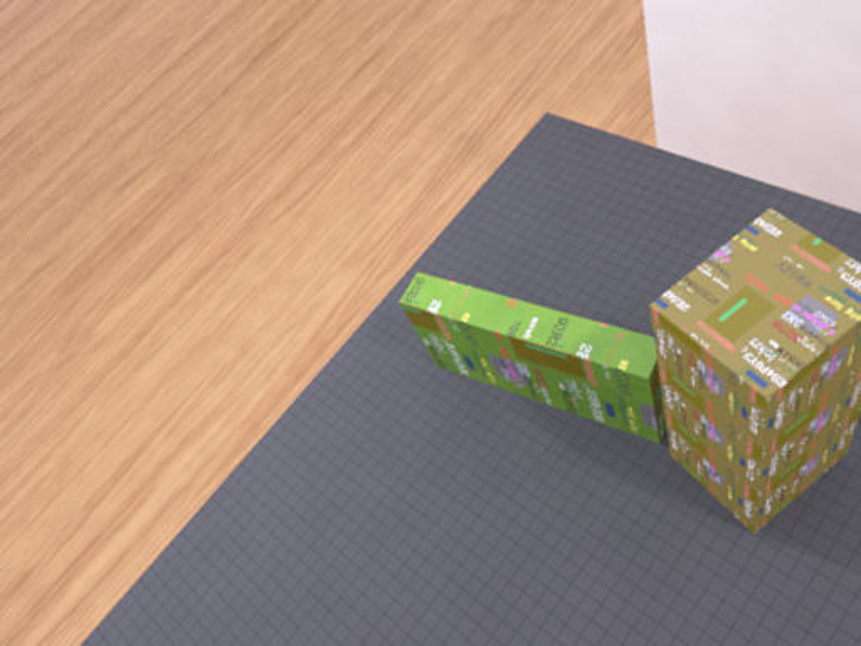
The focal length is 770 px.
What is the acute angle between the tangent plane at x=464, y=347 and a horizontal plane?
About 90 deg.
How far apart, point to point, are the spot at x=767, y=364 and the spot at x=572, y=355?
About 196 mm.
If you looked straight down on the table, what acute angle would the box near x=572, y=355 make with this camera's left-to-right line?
About 29 deg.
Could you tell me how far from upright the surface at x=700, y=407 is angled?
About 0 deg.
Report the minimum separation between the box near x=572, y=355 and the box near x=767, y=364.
About 14 mm.
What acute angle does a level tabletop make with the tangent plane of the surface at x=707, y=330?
About 0 deg.
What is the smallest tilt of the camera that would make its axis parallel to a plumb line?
About 38 deg.
